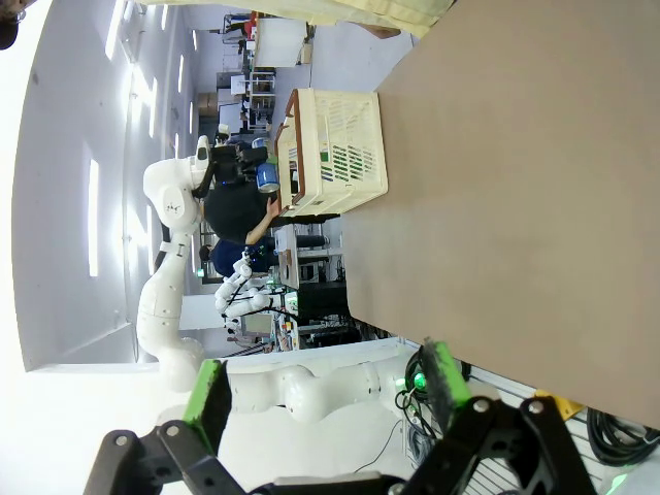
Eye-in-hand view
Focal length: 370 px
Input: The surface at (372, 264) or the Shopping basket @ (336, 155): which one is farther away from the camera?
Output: surface at (372, 264)
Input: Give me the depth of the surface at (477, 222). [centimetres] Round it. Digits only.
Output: 54
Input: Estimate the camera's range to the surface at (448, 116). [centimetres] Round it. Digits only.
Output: 58
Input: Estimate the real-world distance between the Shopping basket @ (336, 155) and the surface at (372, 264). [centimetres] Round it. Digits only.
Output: 31
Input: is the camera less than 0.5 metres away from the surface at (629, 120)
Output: Yes
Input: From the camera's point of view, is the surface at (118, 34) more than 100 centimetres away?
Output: Yes
